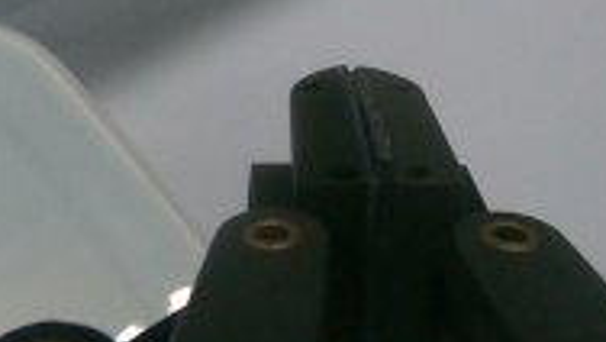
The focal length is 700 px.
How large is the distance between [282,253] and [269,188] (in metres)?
0.021

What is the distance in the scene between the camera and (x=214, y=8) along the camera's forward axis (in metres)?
0.203

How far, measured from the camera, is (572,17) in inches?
8.37

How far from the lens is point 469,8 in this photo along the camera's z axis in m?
0.211

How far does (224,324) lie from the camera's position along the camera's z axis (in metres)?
0.065

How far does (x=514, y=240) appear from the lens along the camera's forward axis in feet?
0.263

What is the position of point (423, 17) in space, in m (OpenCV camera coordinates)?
(0.036, -0.046, 0.208)

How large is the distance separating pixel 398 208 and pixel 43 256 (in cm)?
11.0

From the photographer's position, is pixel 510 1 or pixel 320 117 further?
pixel 510 1

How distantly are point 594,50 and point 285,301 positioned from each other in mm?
173

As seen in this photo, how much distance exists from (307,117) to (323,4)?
0.111 metres

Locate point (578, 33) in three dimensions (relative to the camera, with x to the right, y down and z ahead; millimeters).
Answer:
(83, -42, 210)

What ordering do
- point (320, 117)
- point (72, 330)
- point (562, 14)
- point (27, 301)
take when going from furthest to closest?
point (562, 14) > point (27, 301) > point (320, 117) > point (72, 330)

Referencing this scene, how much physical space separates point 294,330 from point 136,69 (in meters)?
0.142

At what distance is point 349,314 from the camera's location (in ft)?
0.294

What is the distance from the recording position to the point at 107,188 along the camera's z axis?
0.176m

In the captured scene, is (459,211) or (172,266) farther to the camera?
(172,266)

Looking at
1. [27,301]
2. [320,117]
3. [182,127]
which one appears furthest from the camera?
[182,127]

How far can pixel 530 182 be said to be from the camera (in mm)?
186

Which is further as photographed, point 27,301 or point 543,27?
point 543,27

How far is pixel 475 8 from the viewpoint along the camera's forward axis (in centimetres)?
21.2

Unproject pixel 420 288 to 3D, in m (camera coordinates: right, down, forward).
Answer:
(0.015, 0.015, 0.087)
